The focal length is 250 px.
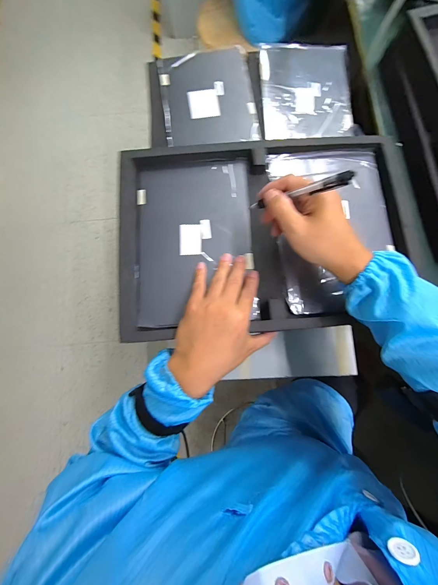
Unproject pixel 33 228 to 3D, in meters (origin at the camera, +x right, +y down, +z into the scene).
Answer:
(-0.881, -0.304, 1.199)

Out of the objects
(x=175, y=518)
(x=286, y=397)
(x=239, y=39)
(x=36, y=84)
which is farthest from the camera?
(x=36, y=84)

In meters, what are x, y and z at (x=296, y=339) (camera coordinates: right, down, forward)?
(0.165, 0.100, 0.538)

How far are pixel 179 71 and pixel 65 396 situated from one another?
1.18 metres

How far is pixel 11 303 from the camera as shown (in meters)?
1.08

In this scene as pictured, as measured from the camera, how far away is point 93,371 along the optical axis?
1.07 m

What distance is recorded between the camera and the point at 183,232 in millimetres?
379

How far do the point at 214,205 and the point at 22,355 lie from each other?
113.5 centimetres

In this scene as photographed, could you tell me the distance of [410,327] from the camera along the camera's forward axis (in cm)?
24.8

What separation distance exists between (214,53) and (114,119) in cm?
101.8

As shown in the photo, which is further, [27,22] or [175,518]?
[27,22]

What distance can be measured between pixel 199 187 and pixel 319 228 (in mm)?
210

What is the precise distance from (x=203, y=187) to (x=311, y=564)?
435 mm

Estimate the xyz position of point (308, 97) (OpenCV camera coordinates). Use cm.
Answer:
(17.3, -37.7, 48.9)

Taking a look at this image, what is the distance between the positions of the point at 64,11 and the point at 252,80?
5.798 ft

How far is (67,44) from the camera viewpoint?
143.1 cm

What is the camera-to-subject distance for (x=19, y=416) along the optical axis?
3.411 ft

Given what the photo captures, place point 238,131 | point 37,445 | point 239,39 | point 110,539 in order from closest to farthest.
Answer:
point 110,539
point 238,131
point 239,39
point 37,445

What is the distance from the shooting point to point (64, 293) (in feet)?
3.72

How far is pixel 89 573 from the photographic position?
196mm

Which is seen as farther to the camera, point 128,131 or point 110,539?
point 128,131

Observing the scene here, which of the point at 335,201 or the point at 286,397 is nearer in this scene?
the point at 335,201

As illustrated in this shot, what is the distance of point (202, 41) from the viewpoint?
86.9 centimetres
